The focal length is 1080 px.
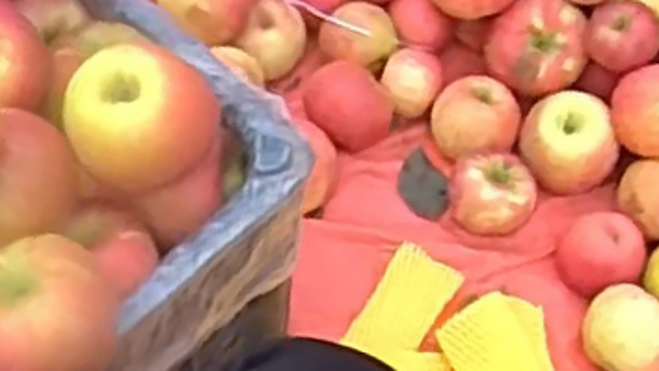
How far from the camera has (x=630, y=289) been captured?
0.84 m

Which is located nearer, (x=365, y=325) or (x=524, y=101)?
(x=365, y=325)

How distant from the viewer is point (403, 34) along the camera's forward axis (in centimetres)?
99.2

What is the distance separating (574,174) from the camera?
929 millimetres

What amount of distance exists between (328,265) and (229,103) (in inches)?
11.59

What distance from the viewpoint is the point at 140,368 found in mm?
589

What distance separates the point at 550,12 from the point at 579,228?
0.19 m

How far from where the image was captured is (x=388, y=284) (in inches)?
34.58

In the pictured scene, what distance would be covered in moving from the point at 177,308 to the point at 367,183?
0.39m

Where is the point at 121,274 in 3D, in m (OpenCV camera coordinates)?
(-0.107, 0.046, 0.556)

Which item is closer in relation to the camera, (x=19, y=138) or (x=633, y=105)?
(x=19, y=138)

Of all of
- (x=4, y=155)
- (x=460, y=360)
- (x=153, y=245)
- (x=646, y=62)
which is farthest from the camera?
(x=646, y=62)

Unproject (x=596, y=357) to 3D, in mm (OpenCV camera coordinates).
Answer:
(212, 136, 861)

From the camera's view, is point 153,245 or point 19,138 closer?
point 19,138

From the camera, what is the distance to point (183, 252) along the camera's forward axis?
0.56 m

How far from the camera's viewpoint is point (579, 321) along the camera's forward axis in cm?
89.2

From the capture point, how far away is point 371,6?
3.194ft

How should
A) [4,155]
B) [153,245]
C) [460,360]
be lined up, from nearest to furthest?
[4,155] → [153,245] → [460,360]

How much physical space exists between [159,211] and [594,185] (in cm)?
47.3

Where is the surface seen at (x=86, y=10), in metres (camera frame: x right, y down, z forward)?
(-0.146, -0.105, 0.645)

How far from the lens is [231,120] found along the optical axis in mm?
624

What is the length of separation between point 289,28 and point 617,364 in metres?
0.40

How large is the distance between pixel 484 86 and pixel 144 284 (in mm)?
480
